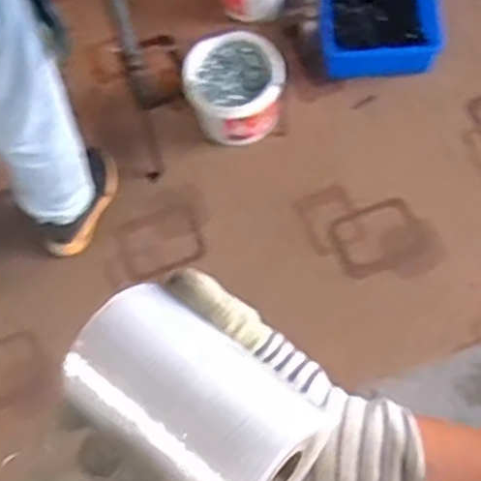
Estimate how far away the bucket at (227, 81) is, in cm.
159.0
